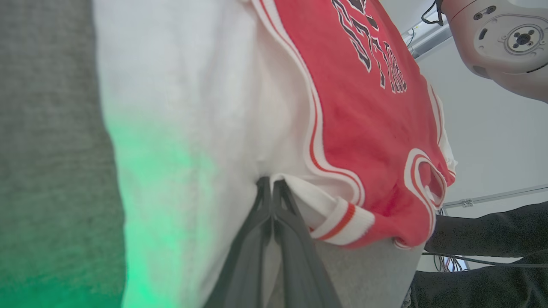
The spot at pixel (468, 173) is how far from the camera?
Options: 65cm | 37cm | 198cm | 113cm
113cm
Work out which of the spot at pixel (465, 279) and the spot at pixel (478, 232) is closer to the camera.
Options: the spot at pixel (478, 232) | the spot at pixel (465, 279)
the spot at pixel (465, 279)
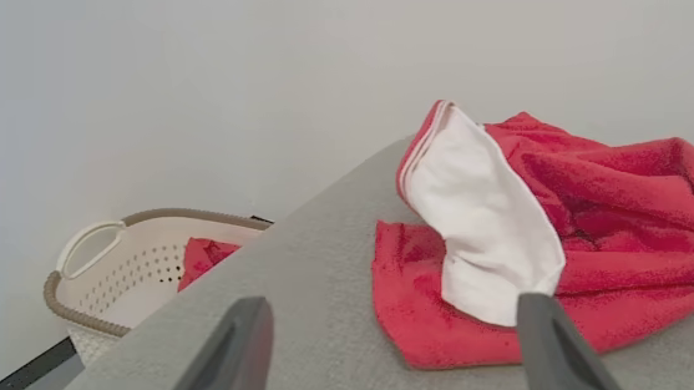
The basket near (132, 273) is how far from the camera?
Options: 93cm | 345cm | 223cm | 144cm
93cm
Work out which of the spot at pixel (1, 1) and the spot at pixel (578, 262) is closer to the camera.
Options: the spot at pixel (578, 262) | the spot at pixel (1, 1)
the spot at pixel (578, 262)
